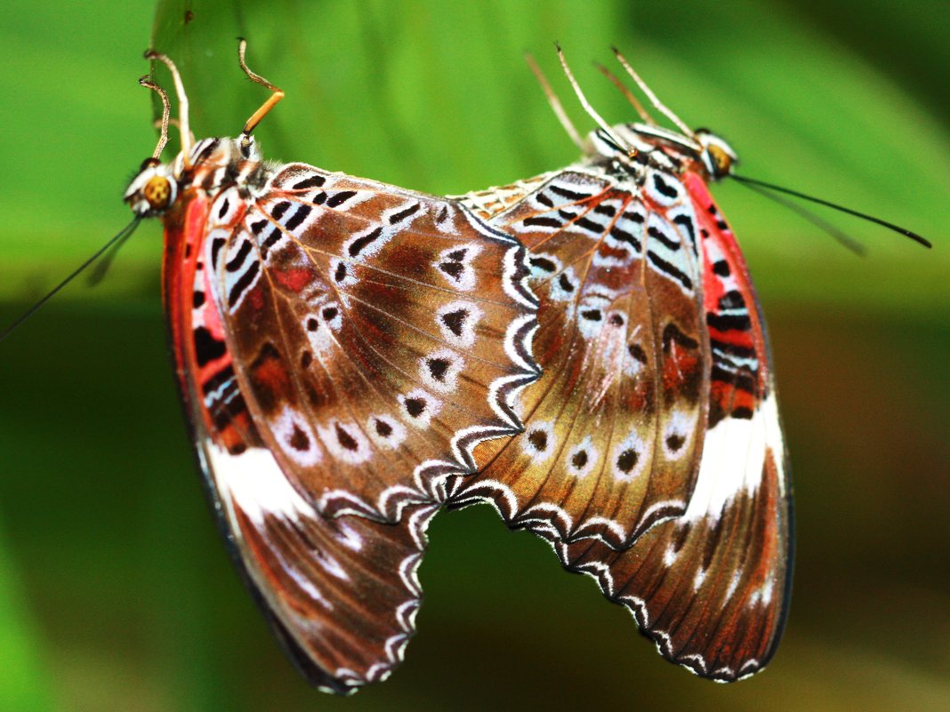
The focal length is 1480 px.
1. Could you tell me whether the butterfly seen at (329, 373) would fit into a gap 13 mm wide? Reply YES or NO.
NO
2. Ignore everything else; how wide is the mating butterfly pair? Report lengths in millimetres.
50 mm
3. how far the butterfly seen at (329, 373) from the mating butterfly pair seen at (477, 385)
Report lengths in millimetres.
11 mm
